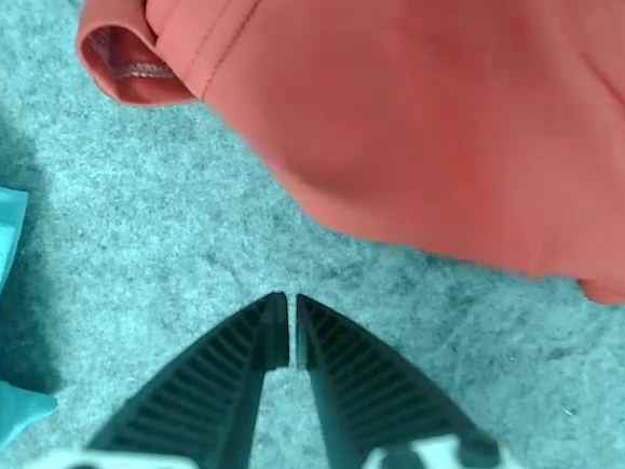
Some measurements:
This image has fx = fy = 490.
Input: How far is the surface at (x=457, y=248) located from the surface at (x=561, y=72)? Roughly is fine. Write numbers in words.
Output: Seven centimetres.
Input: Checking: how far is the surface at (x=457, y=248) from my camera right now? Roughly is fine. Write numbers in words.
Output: Seventeen centimetres.
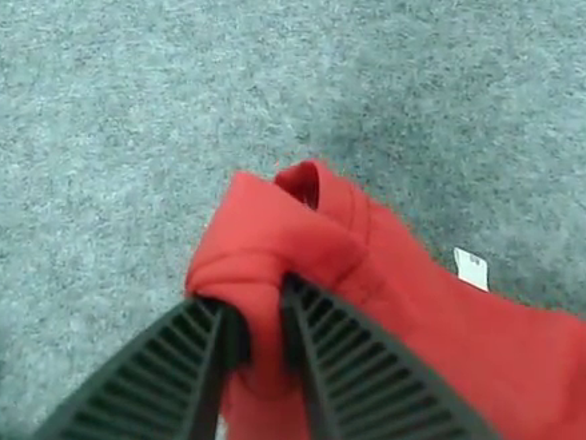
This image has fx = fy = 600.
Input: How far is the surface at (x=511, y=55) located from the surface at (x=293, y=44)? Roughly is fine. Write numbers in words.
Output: Ten centimetres.
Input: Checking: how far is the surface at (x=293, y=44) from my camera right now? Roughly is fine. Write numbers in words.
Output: Twenty-seven centimetres.
